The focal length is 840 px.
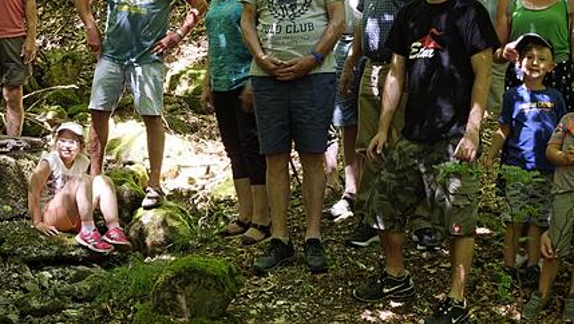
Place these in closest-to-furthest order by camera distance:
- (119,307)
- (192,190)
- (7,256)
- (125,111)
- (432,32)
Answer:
(432,32) → (119,307) → (7,256) → (192,190) → (125,111)

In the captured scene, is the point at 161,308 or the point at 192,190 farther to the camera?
the point at 192,190

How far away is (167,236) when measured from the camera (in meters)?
6.39

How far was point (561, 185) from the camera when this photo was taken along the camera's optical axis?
178 inches

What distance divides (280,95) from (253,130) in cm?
63

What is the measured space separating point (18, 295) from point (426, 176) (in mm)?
3094

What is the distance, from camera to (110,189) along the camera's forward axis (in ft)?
21.4

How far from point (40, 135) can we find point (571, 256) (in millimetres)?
5911

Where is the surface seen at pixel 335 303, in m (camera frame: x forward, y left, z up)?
(5.03, -0.29, -0.84)

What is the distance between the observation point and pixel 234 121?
238 inches

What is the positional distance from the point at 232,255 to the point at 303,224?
2.84ft

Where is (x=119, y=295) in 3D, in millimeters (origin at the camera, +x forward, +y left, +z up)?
(5419, 1055, -840)

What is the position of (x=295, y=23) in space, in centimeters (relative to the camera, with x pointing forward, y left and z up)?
(519, -5, 86)

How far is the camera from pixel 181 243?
20.6 ft

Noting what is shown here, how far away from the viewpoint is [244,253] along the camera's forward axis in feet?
19.2

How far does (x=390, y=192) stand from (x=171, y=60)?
22.1 ft

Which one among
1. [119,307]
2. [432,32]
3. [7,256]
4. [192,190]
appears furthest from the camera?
[192,190]

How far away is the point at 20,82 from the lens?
779cm

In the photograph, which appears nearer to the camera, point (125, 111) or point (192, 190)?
point (192, 190)

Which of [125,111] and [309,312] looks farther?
[125,111]

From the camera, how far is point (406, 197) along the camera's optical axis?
185 inches

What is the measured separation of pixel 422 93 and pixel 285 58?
39.7 inches

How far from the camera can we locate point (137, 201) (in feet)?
23.5
